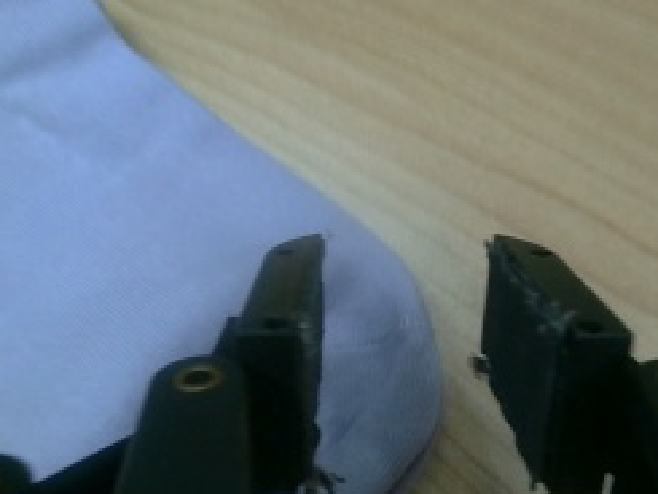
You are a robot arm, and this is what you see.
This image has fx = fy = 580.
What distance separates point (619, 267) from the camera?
Approximately 13.8cm.
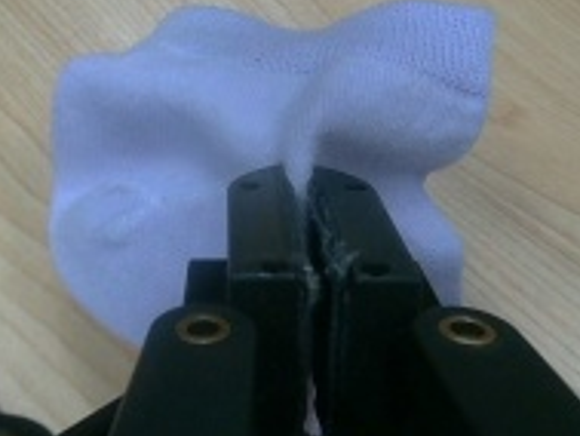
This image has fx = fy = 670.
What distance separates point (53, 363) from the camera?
Approximately 14.8cm.
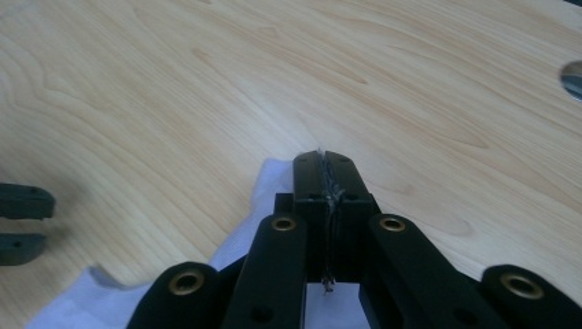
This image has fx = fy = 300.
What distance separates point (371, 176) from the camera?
Approximately 20.1cm.
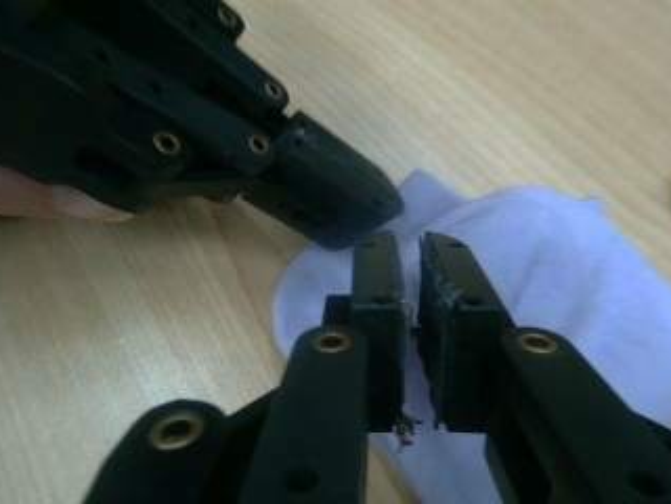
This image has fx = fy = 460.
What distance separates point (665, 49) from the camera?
Approximately 17.7cm.
